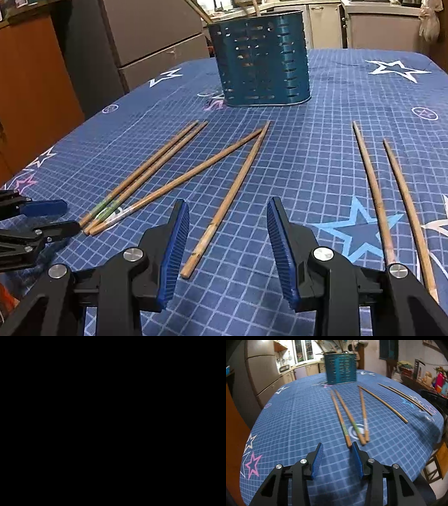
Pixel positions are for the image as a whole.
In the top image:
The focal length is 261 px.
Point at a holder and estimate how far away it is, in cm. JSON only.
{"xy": [261, 60], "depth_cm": 36.9}
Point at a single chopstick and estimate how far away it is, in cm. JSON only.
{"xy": [228, 200], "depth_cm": 23.1}
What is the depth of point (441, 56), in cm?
97.4
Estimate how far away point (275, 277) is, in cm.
15.8
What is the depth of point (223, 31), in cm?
36.6
